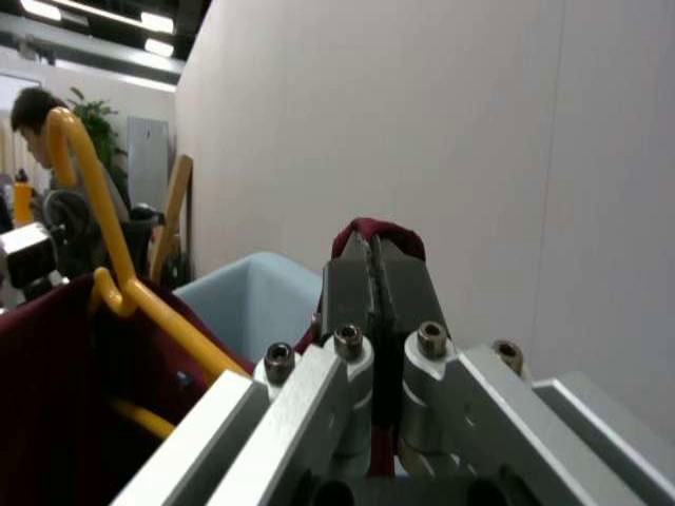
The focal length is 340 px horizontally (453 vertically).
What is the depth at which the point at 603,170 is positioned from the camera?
1.446 feet

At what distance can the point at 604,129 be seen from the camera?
439mm

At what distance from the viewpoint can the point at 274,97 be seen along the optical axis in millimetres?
1476

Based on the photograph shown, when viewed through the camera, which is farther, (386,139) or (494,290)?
(386,139)

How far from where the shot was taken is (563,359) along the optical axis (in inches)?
19.13

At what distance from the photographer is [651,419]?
15.83 inches

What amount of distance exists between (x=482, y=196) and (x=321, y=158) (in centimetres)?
62.6

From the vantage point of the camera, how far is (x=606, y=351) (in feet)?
1.45

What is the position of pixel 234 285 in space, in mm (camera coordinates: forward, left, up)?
(1483, 431, -97)

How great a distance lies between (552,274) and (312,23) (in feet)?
3.25

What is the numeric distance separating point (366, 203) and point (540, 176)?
0.45 meters

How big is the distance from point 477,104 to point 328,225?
1.845ft

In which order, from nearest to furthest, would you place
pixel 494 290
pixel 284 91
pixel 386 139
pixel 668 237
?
1. pixel 668 237
2. pixel 494 290
3. pixel 386 139
4. pixel 284 91

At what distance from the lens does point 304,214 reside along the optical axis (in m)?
1.24

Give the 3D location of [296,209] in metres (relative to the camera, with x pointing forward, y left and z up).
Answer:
(1.291, 0.141, 0.130)

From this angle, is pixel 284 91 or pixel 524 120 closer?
pixel 524 120

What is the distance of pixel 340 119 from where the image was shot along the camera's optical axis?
1.02 metres

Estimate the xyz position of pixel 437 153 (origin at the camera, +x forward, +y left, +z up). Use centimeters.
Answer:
(68.7, -20.7, 15.4)

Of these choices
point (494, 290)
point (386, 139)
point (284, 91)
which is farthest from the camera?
point (284, 91)

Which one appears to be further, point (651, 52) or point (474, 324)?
point (474, 324)

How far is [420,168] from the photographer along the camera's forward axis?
726 millimetres

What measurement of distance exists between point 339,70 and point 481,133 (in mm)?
554

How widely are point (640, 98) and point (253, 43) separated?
1.66 metres
